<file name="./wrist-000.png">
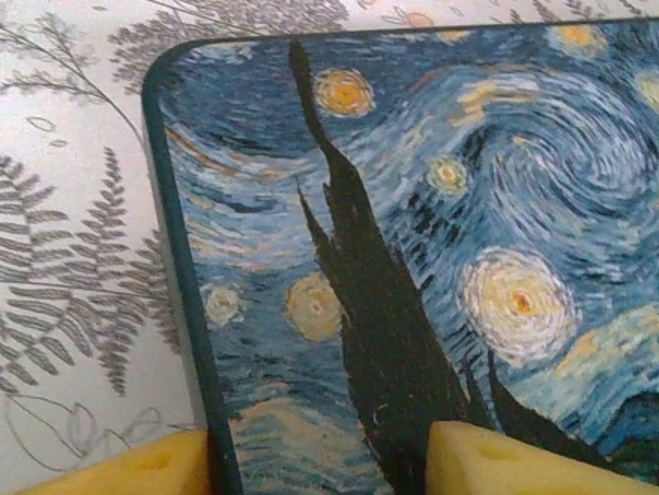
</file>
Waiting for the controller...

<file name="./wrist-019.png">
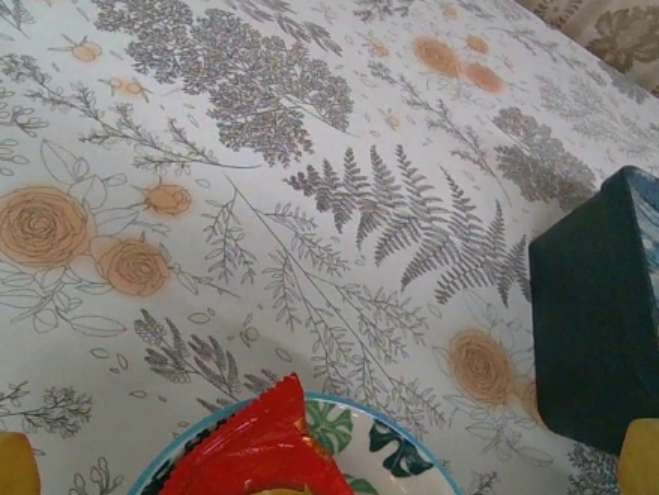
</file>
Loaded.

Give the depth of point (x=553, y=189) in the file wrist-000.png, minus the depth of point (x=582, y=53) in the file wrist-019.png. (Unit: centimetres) -41.5 centimetres
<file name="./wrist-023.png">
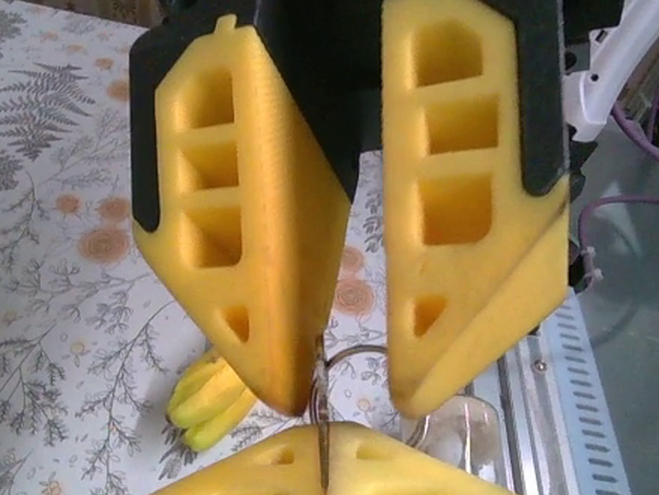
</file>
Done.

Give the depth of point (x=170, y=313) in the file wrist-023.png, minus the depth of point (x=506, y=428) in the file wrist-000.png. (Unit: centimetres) 33.4 centimetres
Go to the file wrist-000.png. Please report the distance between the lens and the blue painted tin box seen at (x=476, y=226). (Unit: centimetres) ~11.5 centimetres
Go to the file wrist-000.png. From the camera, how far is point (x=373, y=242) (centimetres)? ~10.7 centimetres
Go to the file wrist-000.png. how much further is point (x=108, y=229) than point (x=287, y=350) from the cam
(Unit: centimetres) ~8.2 centimetres
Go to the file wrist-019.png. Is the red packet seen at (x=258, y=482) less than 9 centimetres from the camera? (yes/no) no
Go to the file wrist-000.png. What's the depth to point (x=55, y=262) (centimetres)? ~16.9 centimetres
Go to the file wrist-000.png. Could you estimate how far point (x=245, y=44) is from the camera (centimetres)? ~11.8 centimetres
